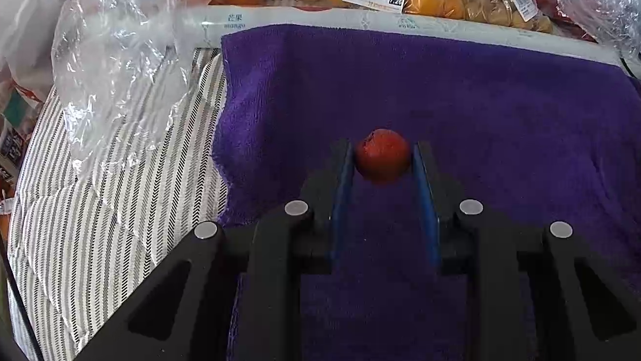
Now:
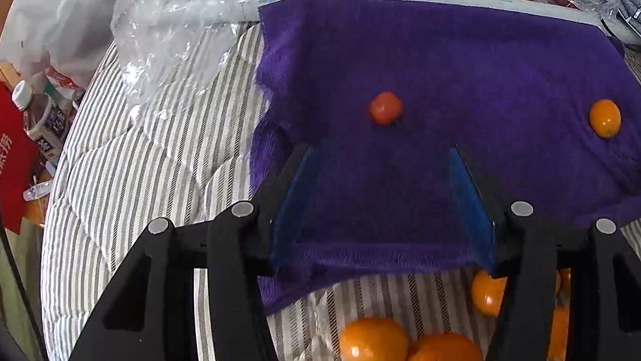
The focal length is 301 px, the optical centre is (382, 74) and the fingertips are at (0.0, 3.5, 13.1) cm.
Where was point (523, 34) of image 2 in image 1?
[543, 77]
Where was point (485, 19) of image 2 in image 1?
[500, 59]
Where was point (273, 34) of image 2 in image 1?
[241, 75]
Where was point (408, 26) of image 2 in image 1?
[410, 65]
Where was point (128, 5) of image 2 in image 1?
[70, 27]
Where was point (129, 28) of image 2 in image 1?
[68, 59]
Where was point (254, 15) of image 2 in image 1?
[218, 44]
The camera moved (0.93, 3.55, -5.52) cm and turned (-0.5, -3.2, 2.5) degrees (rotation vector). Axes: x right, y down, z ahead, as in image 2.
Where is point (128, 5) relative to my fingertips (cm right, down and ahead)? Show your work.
In image 1: (70, 27)
Lens distortion: too large to triangulate
Estimated depth ≈ 18.4 cm
Right of the camera ≈ -21.7 cm
Down from the camera ≈ -5.9 cm
From the fingertips = (right, down, depth) - fingertips = (-21.7, -5.9, 18.4) - (0.0, 3.5, 13.1) = (-21.7, -9.4, 5.3) cm
Would closing now pinch that exact spot? no
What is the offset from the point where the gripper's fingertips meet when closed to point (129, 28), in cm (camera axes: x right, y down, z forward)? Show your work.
In image 1: (68, 59)
Lens distortion: too large to triangulate
Estimated depth ≈ 17.9 cm
Right of the camera ≈ -20.7 cm
Down from the camera ≈ -3.8 cm
From the fingertips = (right, down, depth) - fingertips = (-20.7, -3.8, 17.9) - (0.0, 3.5, 13.1) = (-20.7, -7.3, 4.8) cm
Would closing now pinch that exact spot? no
